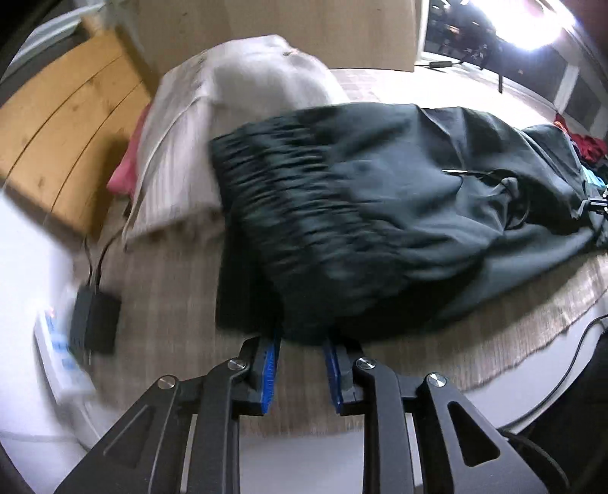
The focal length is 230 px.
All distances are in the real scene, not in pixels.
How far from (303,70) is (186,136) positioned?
0.409 feet

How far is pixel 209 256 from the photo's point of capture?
0.192 meters

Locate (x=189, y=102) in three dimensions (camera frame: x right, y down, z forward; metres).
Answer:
(-0.103, -0.141, 0.163)

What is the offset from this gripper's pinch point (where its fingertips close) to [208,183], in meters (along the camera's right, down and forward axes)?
(-0.071, -0.090, 0.034)

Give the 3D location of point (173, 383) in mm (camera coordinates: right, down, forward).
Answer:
(-43, 44, 62)

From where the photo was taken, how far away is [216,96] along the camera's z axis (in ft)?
0.548

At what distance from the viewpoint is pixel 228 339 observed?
0.538 ft

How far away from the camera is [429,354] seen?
0.132 metres

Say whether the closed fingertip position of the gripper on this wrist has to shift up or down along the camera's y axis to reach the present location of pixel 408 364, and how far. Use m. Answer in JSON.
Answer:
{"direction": "down", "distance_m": 0.038}

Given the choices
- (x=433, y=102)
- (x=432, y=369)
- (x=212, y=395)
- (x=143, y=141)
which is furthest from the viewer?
(x=433, y=102)

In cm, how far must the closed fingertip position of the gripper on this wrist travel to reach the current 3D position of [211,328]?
8.3

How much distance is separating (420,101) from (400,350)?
0.373 meters

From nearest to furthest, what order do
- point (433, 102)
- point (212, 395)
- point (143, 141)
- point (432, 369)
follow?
1. point (212, 395)
2. point (432, 369)
3. point (143, 141)
4. point (433, 102)

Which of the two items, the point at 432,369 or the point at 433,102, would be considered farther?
the point at 433,102

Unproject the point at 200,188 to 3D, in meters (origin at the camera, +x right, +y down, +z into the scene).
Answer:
(-0.078, -0.051, 0.163)

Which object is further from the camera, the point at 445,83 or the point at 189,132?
the point at 445,83

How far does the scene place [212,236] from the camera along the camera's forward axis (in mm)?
189

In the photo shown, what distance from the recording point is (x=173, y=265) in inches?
7.66

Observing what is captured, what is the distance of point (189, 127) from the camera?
0.533 ft

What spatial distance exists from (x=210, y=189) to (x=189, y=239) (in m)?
0.064

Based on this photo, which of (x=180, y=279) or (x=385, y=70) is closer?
(x=180, y=279)

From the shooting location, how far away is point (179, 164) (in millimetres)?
161

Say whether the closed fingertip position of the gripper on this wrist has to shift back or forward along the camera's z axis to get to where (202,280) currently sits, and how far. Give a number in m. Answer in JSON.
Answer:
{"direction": "forward", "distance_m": 0.053}

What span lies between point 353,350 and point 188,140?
194mm

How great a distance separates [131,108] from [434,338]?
522mm

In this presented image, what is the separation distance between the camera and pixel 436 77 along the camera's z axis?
0.336m

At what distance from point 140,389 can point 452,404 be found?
234 mm
